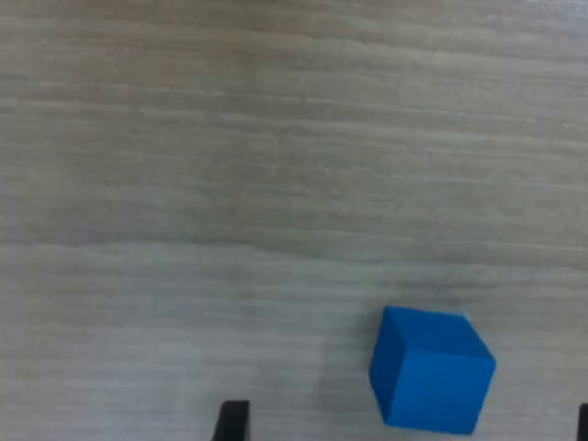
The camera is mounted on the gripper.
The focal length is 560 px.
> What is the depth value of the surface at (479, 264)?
17.1 centimeters
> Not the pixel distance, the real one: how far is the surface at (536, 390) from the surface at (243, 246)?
10.7 centimeters
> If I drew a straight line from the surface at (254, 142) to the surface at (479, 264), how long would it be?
7.7 centimeters
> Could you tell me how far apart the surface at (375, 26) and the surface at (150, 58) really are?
6.0 centimeters
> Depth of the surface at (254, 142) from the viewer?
15.6 centimeters
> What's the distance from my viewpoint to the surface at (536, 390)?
18.5 centimeters
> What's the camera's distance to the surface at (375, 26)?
14.8 centimeters
